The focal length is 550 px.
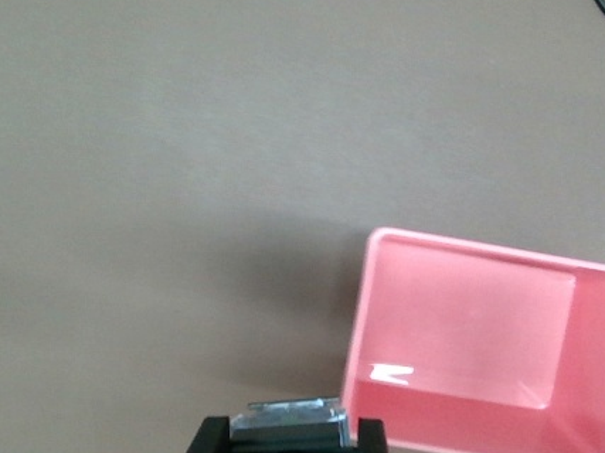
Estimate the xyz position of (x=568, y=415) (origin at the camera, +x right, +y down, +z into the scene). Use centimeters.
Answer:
(15.7, 11.1, 30.9)

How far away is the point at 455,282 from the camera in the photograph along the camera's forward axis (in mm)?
332

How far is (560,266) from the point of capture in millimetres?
298

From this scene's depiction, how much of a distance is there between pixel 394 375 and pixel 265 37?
0.221 metres

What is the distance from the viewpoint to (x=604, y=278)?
28.9cm

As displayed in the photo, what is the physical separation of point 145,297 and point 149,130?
103mm

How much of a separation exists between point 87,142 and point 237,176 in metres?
0.094

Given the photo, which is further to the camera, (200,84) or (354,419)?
(200,84)

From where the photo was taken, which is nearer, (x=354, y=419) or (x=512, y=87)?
(x=354, y=419)

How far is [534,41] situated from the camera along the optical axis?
1.064ft

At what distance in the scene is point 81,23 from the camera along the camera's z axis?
0.340 meters

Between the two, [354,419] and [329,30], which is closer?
[354,419]

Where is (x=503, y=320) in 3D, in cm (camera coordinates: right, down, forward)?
(12.5, 5.9, 33.2)

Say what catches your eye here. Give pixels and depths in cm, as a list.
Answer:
- pink box (498, 351): 33.3 cm

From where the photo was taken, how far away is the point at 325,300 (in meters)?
0.339

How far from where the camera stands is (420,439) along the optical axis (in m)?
0.279

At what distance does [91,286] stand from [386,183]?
0.636 ft

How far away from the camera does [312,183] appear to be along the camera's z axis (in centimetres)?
33.6
